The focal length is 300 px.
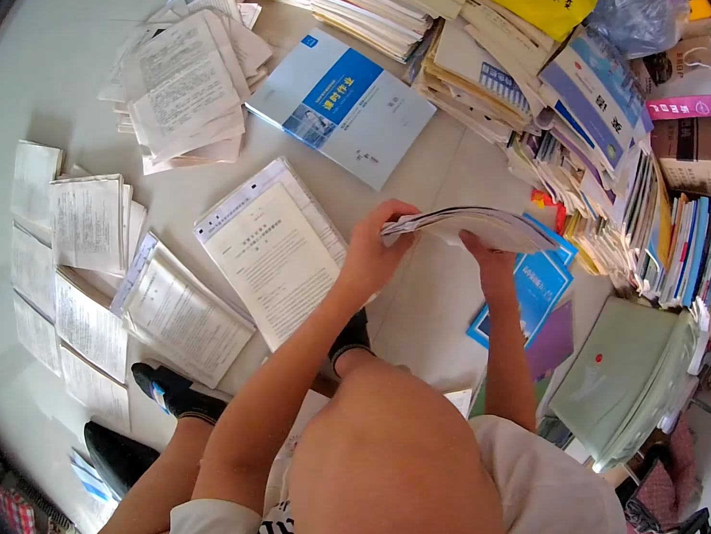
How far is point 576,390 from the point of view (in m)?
0.668

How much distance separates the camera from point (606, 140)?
13.17 inches

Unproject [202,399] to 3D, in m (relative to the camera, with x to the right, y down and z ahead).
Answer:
(-0.358, 0.306, 0.569)

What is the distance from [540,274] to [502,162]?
0.989ft

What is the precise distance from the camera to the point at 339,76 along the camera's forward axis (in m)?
0.466

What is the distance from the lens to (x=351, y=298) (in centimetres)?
35.5

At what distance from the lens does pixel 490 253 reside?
1.375 ft

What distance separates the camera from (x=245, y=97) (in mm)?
440

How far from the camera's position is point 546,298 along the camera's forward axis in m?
0.662

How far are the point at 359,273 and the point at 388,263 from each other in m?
0.044

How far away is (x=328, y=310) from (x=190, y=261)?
33.0cm

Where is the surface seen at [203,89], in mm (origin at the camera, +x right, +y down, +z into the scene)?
(-281, -317, 410)

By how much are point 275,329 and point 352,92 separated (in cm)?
45.1

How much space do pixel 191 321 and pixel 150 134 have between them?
0.372m

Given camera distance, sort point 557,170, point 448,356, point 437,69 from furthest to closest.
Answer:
point 448,356
point 557,170
point 437,69

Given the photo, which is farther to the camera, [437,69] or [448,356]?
[448,356]

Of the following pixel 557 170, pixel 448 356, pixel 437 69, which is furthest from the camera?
pixel 448 356

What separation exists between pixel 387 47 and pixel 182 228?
0.518 m

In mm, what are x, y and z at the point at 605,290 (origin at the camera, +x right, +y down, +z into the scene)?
(801, 80, 696)

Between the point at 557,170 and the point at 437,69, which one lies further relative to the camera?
the point at 557,170

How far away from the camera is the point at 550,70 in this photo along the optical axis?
0.330 m

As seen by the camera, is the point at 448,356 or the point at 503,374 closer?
the point at 503,374

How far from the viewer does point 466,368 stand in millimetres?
666
